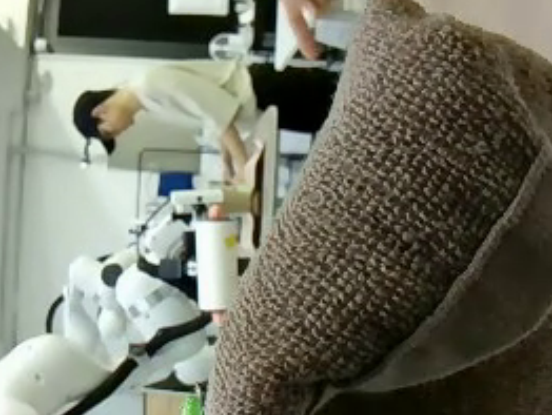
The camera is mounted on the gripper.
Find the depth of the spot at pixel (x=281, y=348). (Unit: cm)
11.7 centimeters from the camera.
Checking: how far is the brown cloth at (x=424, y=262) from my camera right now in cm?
Looks like 11.6 centimeters.
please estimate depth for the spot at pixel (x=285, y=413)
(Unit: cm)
About 11.9 centimeters from the camera.
